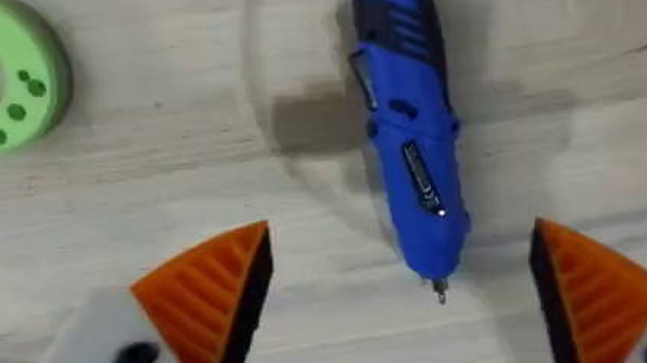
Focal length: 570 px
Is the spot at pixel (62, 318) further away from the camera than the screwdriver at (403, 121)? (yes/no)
yes

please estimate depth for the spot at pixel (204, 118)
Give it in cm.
The camera is 36.2 cm from the spot at pixel (204, 118).

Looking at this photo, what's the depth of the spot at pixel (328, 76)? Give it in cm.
Maybe 35.2 cm.

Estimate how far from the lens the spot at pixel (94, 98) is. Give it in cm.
About 36.0 cm.

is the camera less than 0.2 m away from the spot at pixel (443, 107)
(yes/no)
no

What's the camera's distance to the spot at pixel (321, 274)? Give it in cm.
Somewhere near 39.4 cm.

